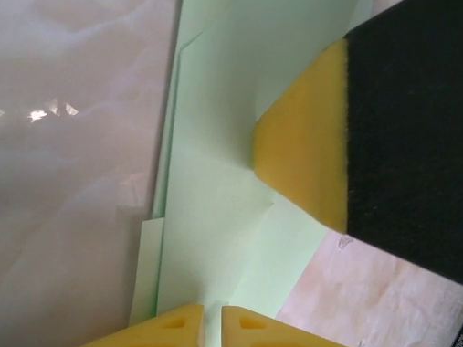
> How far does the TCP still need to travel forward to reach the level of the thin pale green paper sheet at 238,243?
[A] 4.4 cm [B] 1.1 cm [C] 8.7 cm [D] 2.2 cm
[D]
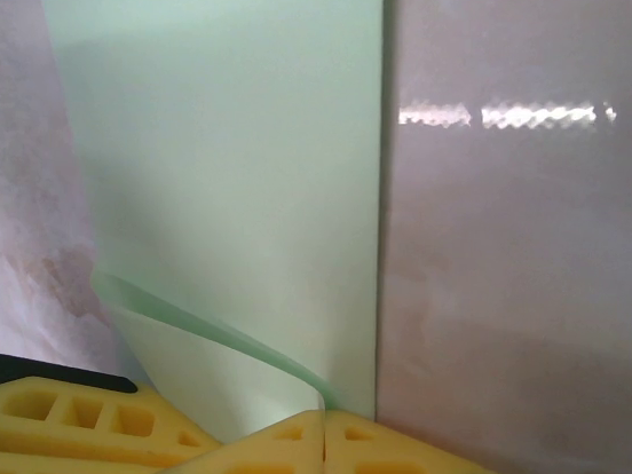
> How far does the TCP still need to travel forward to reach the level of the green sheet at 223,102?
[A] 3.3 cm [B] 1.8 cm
[B]
